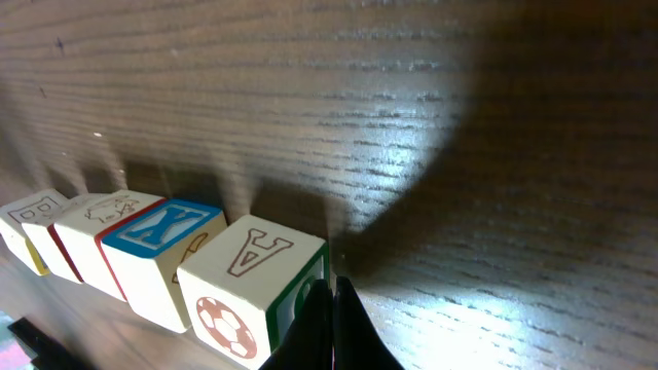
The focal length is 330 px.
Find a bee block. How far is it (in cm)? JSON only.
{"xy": [89, 221], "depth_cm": 11.9}
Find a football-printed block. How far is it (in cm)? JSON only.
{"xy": [248, 278], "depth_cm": 8.5}
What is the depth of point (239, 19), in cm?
8.0
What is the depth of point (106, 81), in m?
0.120
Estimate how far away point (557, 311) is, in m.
0.072
